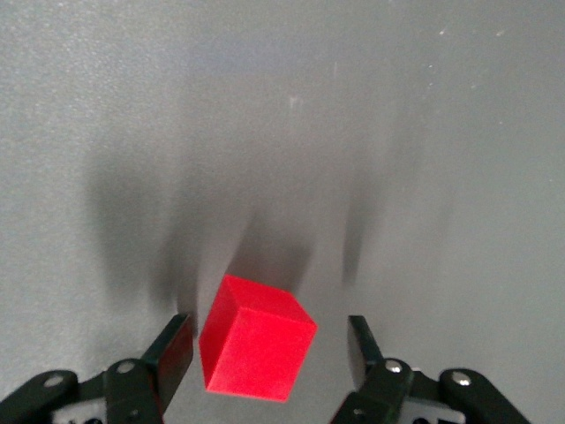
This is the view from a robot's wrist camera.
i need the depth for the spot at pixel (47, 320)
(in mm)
136 millimeters
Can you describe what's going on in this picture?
A bright red cube sits on a plain grey surface, near two black gripper fingers that reach in from the bottom of the view. The fingers are open on either side of it, and soft shadows stretch across the surface.
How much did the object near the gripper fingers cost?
I can't tell its price from the photo.
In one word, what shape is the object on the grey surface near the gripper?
Cube
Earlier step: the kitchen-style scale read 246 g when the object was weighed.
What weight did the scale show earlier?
It showed 246 g.
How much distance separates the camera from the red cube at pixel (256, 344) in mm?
122 millimeters
